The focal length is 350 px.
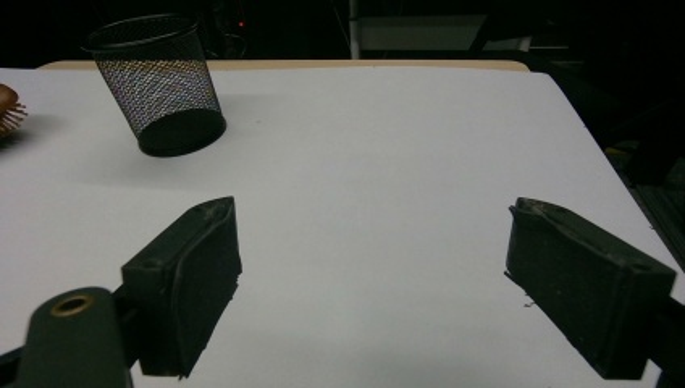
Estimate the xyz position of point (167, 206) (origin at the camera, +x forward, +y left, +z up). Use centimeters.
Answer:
(26.1, 13.0, -1.0)

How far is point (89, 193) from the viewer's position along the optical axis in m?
0.28

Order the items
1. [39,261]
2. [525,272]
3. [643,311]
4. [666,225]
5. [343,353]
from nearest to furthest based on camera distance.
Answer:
[643,311] → [525,272] → [343,353] → [39,261] → [666,225]

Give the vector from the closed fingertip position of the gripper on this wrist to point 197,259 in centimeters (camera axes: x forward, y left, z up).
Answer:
(-4.2, 3.8, -0.7)

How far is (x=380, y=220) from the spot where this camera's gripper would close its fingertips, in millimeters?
122

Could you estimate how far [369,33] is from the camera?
1627 millimetres

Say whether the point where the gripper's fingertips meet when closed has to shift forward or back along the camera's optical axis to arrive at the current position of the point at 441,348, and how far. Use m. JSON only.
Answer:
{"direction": "forward", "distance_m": 0.052}

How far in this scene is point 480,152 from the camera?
0.28 meters

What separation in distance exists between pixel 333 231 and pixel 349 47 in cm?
183.8

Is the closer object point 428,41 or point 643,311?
point 643,311

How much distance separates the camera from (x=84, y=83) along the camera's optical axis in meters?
0.48

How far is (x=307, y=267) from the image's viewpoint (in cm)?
20.7

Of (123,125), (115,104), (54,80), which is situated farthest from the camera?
(54,80)

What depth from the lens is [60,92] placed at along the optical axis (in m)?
0.46

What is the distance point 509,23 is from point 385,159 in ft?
1.65

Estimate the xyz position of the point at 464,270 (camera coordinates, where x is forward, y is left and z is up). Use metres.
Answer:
(0.197, -0.069, -0.044)

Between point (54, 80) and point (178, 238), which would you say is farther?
point (54, 80)

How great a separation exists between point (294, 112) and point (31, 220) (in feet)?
0.77

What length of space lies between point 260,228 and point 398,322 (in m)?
0.11

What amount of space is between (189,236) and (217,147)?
26.5 cm

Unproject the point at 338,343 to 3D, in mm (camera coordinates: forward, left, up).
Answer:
(170, 2, -73)

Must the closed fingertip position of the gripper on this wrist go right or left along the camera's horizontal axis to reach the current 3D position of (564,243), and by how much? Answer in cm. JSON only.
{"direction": "right", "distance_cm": 3.9}

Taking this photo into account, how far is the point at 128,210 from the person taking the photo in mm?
259

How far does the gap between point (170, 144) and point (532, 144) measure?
0.31m

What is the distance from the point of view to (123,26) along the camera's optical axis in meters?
0.30

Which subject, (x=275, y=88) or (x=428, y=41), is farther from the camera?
(x=428, y=41)

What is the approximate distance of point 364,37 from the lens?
1649mm
